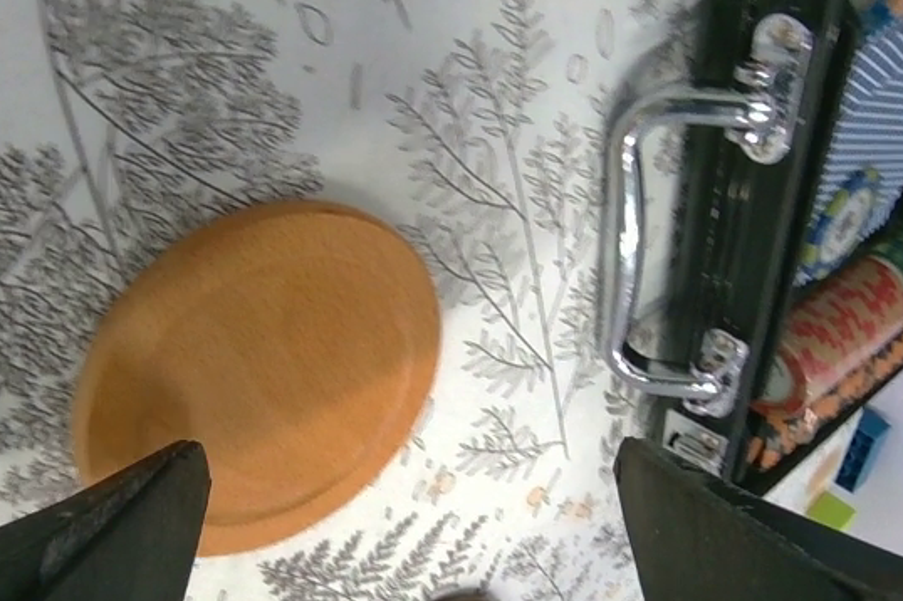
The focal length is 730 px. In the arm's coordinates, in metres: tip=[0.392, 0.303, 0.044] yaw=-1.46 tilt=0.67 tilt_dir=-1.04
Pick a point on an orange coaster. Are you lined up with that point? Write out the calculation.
Orange coaster: at (262, 356)
Going straight down, the gripper lands at: (331, 379)
Offset right in the picture ~ -0.016 m
Offset up in the picture ~ 0.013 m
Picture right, in the arm's axes = (cos(yaw), sin(yaw)) = (cos(-1.46), sin(-1.46)) = (0.111, -0.994)
Picture up, in the arm's axes = (-sin(yaw), cos(yaw)) = (0.994, 0.111)
Move = offset right * picture right + offset up * picture up = -0.016 * (0.111, -0.994) + 0.013 * (0.994, 0.111) = (0.011, 0.017) m
Goal = tip + move = (0.392, 0.303) + (0.011, 0.017) = (0.403, 0.320) m
Length of the move = sqrt(0.011**2 + 0.017**2) = 0.02025 m
Lined up (within 0.02 m)? 0.02025 >= 0.02, so no
